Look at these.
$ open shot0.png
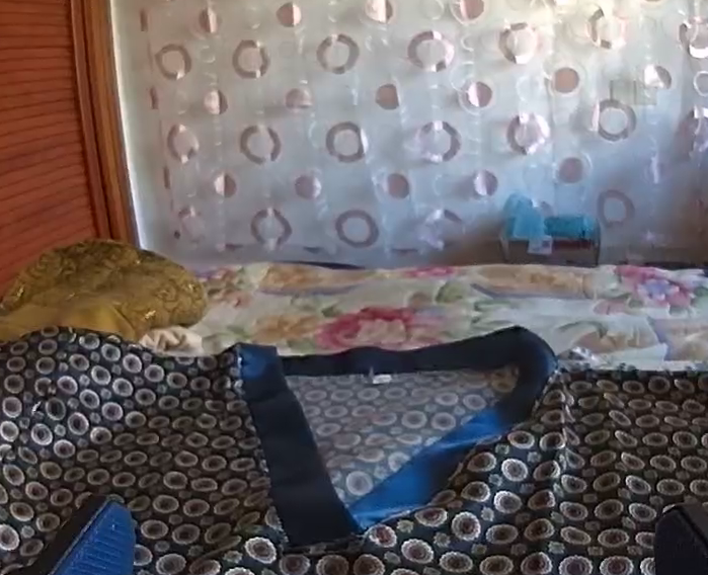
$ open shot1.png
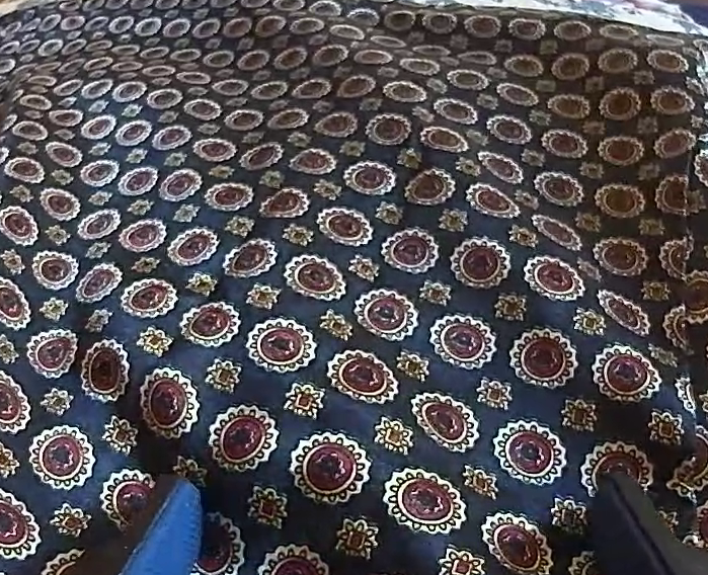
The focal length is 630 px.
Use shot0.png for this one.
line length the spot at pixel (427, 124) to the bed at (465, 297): 95 centimeters
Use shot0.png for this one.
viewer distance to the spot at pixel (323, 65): 213 centimeters
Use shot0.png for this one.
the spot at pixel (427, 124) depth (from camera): 212 centimeters
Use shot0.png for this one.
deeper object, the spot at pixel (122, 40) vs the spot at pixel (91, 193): the spot at pixel (122, 40)
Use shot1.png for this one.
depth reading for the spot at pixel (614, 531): 9 centimeters
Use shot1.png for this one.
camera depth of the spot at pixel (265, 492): 11 centimeters
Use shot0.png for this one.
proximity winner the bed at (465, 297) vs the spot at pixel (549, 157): the bed at (465, 297)
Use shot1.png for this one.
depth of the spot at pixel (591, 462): 12 centimeters
